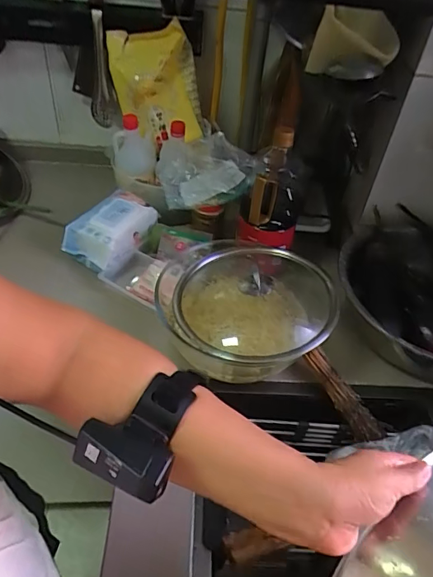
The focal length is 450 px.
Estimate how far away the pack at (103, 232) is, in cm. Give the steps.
Edge pixels: (133, 195), (85, 266)
True span: about 16.8 cm
Apparent span = sqrt((133 - 85)^2 + (266 - 195)^2) = 86 px
Distance = focal length * true span / apparent span = 450 * 16.8 / 86 = 87.9 cm
